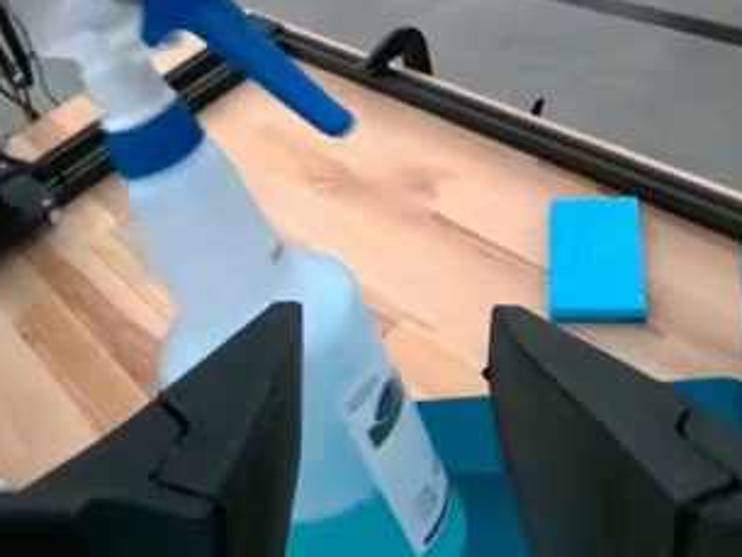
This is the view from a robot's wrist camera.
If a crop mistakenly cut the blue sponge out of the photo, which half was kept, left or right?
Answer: left
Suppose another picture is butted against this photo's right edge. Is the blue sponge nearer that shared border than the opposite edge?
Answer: yes
